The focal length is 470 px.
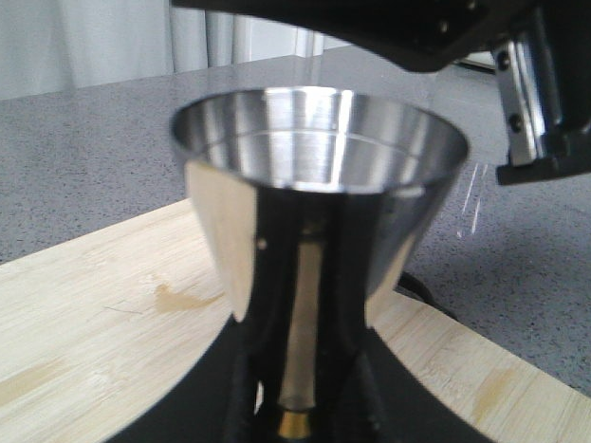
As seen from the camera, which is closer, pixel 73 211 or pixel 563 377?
pixel 563 377

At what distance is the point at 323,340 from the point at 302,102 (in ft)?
0.178

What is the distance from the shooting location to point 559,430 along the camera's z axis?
0.660ft

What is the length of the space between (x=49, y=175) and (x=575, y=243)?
42.2 cm

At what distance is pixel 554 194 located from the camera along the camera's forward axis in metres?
0.438

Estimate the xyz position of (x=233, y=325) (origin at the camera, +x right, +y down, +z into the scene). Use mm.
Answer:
(-12, 20, 91)

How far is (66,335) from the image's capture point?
0.729 feet

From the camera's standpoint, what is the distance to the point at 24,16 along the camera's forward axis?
19.94 inches

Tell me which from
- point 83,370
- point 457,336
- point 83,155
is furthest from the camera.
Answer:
point 83,155

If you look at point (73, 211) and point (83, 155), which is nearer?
point (73, 211)

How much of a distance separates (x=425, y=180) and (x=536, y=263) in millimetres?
321

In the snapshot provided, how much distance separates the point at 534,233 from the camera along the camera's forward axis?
0.374 m

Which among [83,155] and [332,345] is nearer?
[332,345]

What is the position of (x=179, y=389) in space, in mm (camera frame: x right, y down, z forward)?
(-17, 24, 70)

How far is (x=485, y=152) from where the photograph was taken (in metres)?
0.516

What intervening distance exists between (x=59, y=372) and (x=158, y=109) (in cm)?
39.1

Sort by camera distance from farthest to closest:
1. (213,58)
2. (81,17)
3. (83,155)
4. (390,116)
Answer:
(213,58) → (81,17) → (83,155) → (390,116)

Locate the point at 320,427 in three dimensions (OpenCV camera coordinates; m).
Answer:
(0.004, 0.032, 0.074)

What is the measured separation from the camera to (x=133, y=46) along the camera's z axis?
616 mm

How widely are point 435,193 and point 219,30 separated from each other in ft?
2.369

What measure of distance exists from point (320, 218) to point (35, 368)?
0.647ft

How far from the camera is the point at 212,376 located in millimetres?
75

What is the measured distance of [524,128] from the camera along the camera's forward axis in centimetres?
10.6
